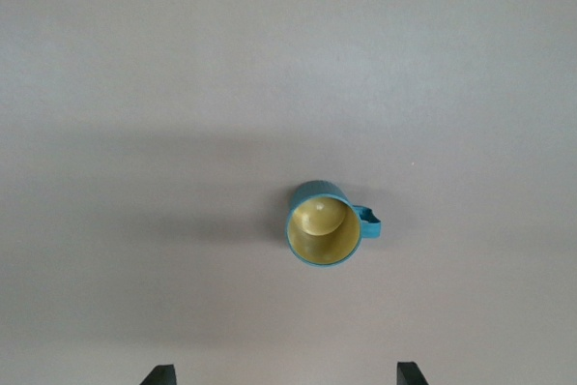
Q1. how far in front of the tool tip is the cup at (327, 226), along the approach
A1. Roughly 12.6 inches ahead of the tips.

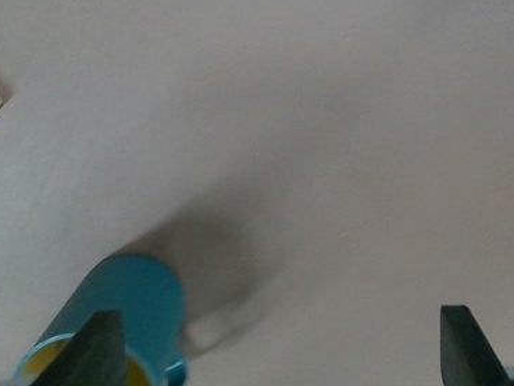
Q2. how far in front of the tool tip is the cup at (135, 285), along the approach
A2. Roughly 6.6 inches ahead of the tips.

